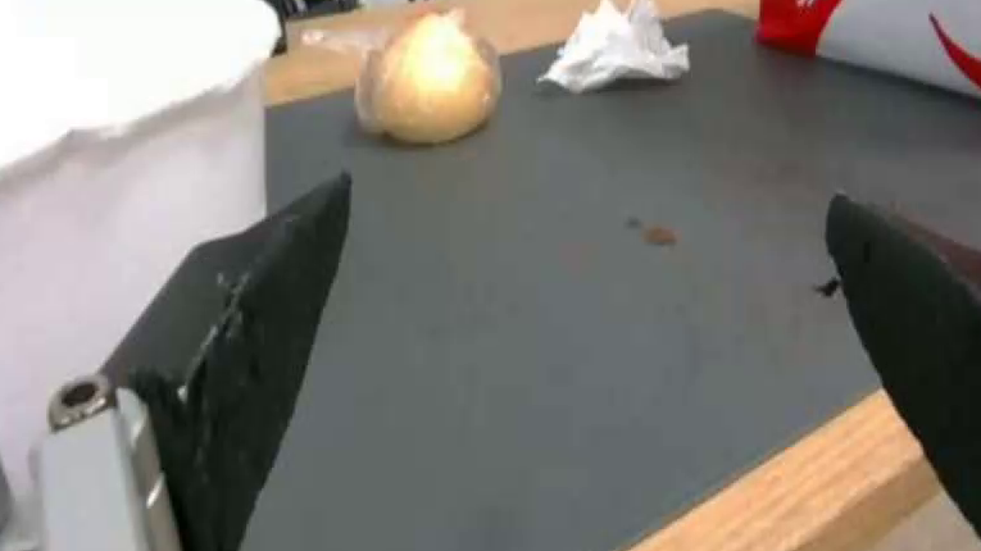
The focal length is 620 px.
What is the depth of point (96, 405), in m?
0.07
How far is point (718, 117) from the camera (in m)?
0.42
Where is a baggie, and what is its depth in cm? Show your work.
Pixel: (425, 81)
Endpoints: (354, 92), (498, 57)
Size in pixels = √((498 − 354)² + (92 − 57)²) = 148 px
Actual size ≈ 9.6 cm
Distance from the camera = focal length × actual size / size in pixels = 620 × 9.6 / 148 = 40.2 cm
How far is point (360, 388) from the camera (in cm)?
23.2
